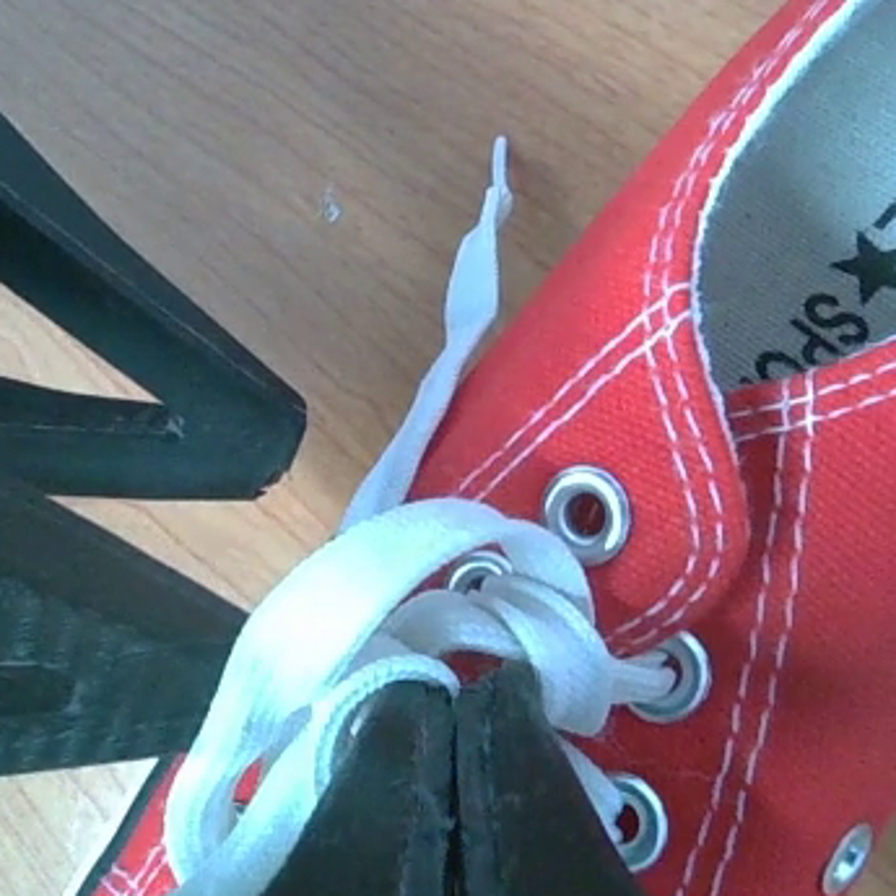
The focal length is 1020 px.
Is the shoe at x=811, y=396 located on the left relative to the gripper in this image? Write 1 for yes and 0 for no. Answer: 0
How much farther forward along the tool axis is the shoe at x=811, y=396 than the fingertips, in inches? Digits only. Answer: 0.6
